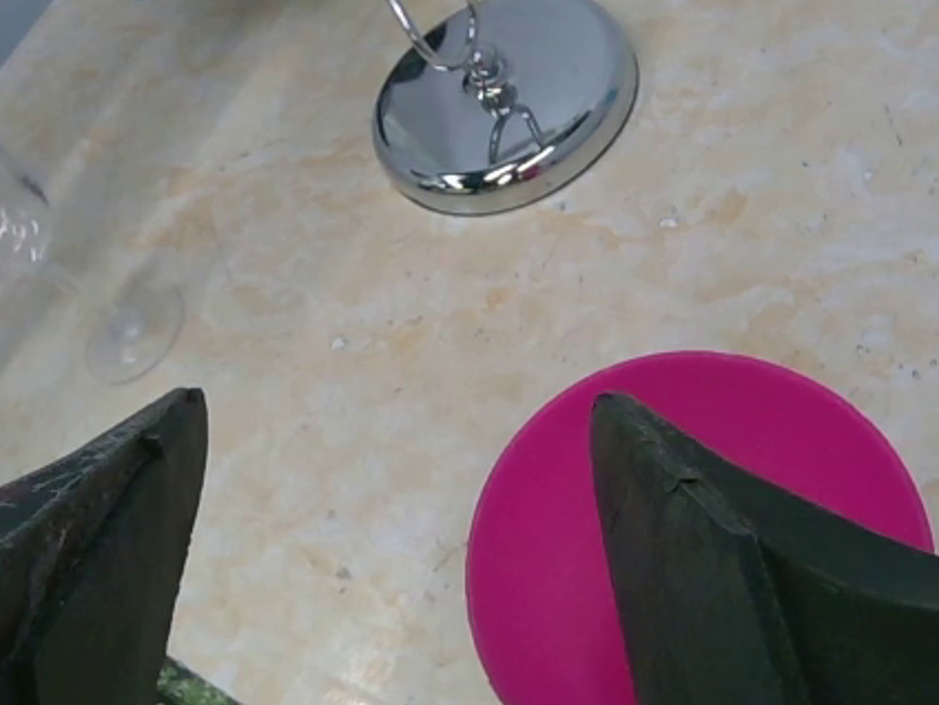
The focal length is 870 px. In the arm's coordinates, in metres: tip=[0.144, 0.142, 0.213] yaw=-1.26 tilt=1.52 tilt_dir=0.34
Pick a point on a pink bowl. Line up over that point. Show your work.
Pink bowl: pixel (545, 632)
Spot straight below the gripper: (484, 502)
Offset right in the picture ≈ 0.009 m
Offset up in the picture ≈ -0.025 m
Picture right, in the arm's axes = (cos(yaw), sin(yaw)) = (cos(-1.26), sin(-1.26)) = (0.306, -0.952)
Picture up, in the arm's axes = (-sin(yaw), cos(yaw)) = (0.952, 0.306)
Move = offset right × picture right + offset up × picture up = 0.009 × (0.306, -0.952) + (-0.025) × (0.952, 0.306) = (-0.021, -0.016) m
Target = tip + move = (0.144, 0.142) + (-0.021, -0.016) = (0.123, 0.126) m
Length of the move = √((-0.021)² + (-0.016)²) = 0.026 m
Already lined up (within 0.02 m)? 0.026 ≥ 0.02, so no
